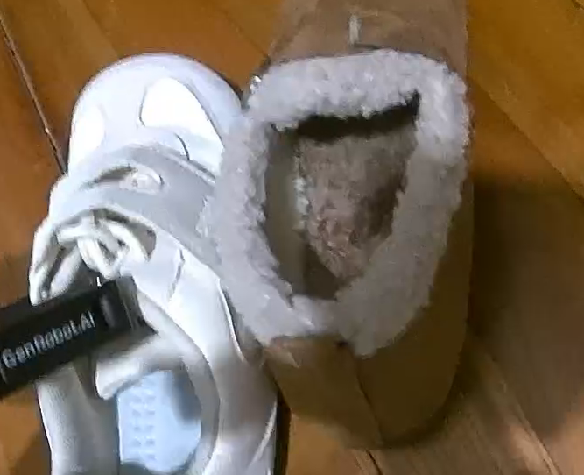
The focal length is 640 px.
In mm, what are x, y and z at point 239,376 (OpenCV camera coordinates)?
(-18, 47, 218)

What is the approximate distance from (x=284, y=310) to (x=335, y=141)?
0.062 m

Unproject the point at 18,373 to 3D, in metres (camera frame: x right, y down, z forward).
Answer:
(-0.078, 0.038, 0.171)

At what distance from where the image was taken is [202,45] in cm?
36.6

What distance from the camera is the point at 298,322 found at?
0.605 ft

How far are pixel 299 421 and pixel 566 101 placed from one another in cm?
18.2

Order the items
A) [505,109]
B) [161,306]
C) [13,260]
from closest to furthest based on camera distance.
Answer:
[161,306] → [505,109] → [13,260]

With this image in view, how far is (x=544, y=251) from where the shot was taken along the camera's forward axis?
0.249 m

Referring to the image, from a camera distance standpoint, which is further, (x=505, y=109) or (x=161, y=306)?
(x=505, y=109)

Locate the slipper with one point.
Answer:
[371,179]

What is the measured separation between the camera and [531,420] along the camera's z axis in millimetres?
229

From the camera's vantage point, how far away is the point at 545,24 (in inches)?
11.04

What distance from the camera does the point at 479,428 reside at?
0.774 feet

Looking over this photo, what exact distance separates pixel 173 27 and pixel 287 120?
0.200 m

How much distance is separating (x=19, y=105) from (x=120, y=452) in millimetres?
285

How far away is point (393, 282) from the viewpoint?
0.183 m

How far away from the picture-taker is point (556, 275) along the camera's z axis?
24.4 cm

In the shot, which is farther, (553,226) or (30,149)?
(30,149)
